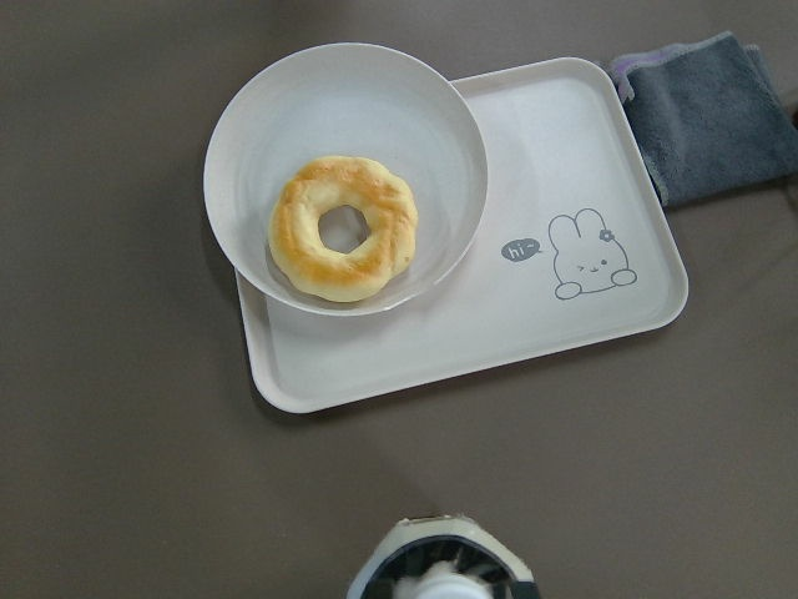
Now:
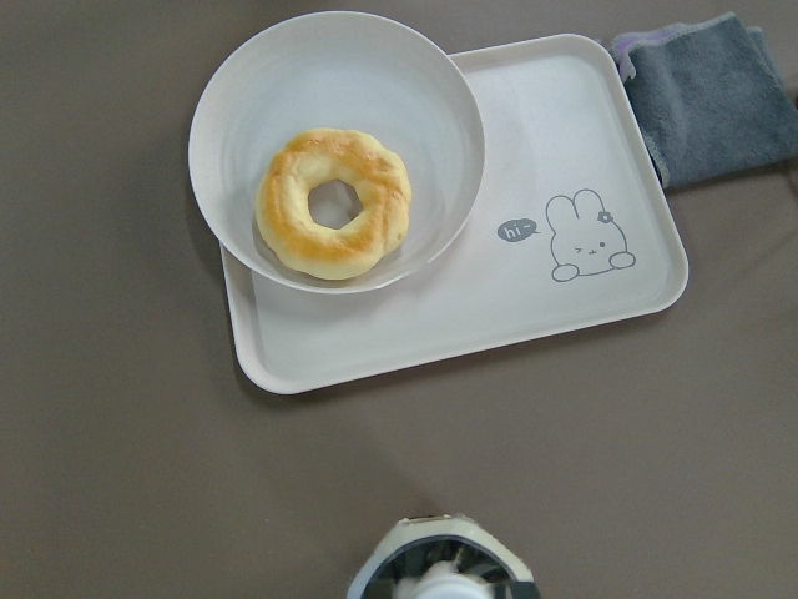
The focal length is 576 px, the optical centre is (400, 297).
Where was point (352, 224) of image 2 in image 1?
[361, 248]
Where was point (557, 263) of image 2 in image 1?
[560, 282]
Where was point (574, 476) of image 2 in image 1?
[579, 489]
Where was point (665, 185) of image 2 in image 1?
[664, 203]
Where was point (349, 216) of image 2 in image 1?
[358, 240]
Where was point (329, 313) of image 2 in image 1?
[340, 334]
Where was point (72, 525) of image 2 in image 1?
[99, 542]
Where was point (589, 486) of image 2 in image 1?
[594, 498]
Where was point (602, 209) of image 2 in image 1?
[604, 227]
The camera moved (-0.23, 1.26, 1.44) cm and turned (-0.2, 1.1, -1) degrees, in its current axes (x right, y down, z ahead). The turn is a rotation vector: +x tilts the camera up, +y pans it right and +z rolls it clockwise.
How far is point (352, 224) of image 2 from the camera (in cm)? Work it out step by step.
Match in image 1: (361, 248)
Lens distortion: small
With the camera's turn undone = (361, 248) rotated by (0.2, -1.1, 1) degrees = (351, 245)
Shift in y = 245 − 224 = 21 px
Pixels from centre = 245 − 297 = -52 px
Depth = (focal length × move down − pixels from centre × move ahead) ÷ shift = (576 × 1.26 − (-52) × 1.44) ÷ 21 = (725.76 − (-74.88)) ÷ 21 = 800.64 ÷ 21 = 38.1 cm
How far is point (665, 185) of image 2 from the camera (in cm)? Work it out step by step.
Match in image 1: (664, 203)
Lens distortion: small
With the camera's turn undone = (664, 203) rotated by (0.2, -1.1, 1) degrees = (652, 206)
Shift in y = 206 − 185 = 21 px
Pixels from centre = 206 − 297 = -91 px
Depth = (focal length × move down − pixels from centre × move ahead) ÷ shift = (576 × 1.26 − (-91) × 1.44) ÷ 21 = (725.76 − (-131.04)) ÷ 21 = 856.8 ÷ 21 = 40.8 cm
